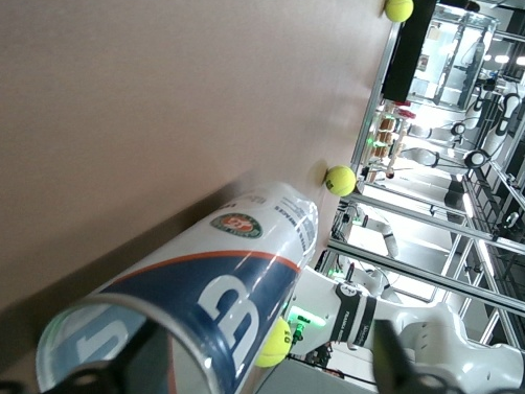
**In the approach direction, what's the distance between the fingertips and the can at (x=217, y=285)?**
8 millimetres forward.

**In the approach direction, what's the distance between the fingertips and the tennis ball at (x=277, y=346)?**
314 millimetres forward.

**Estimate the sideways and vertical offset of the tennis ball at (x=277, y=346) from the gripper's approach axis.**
Shift 13 millimetres left and 151 millimetres down.

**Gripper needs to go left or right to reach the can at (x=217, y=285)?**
Easy: left.

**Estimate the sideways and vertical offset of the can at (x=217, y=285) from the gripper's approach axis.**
Move the gripper 23 millimetres left and 23 millimetres up.

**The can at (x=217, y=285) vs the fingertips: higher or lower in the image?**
In the image, the can at (x=217, y=285) appears higher than the fingertips.

